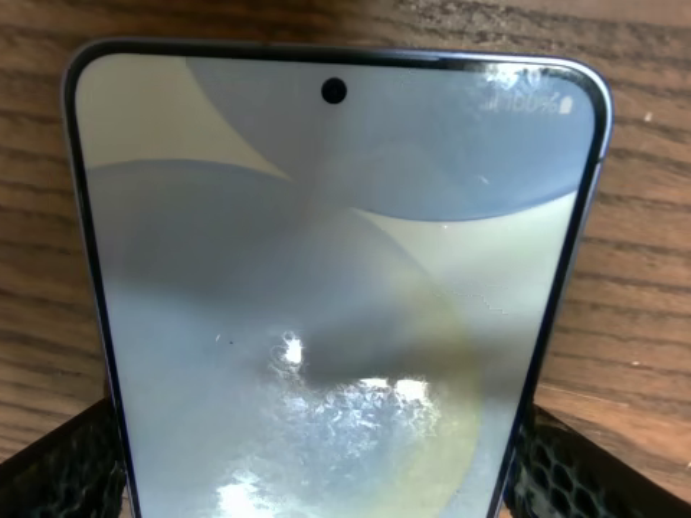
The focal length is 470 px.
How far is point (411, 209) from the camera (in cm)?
6.5
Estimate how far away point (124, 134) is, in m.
0.062
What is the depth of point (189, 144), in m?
0.062
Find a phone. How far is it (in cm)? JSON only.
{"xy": [334, 193], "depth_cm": 6.4}
